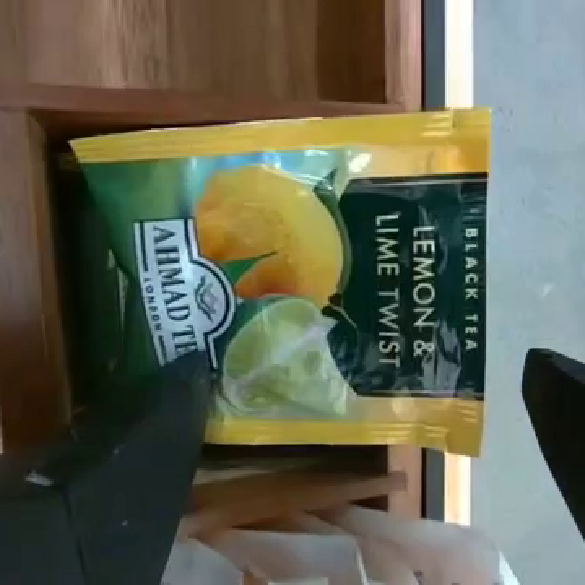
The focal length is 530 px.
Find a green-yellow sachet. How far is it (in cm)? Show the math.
Position in the image: (285, 278)
Endpoints: (280, 121), (280, 442)
Span in the image = 442 - 121 = 321 px
True span ~ 6.4 cm
Depth = focal length * true span / span in the image = 530 * 6.4 / 321 = 10.6 cm
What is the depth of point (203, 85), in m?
0.14
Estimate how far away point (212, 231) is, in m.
0.10
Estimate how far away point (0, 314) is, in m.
0.13
